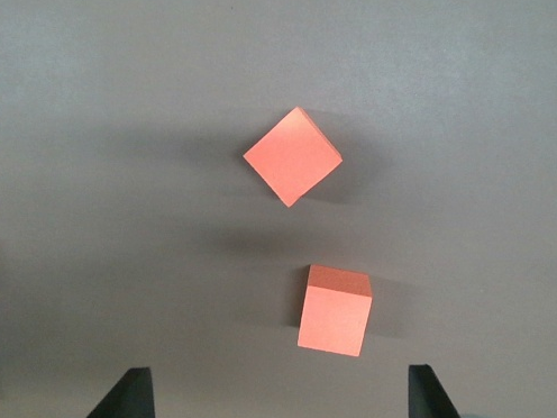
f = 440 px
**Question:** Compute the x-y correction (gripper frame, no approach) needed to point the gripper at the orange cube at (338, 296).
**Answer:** 3.9 cm right and 4.0 cm down

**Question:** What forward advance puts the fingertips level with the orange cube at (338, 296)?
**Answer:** 22.4 cm

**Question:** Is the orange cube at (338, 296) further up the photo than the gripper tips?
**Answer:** yes

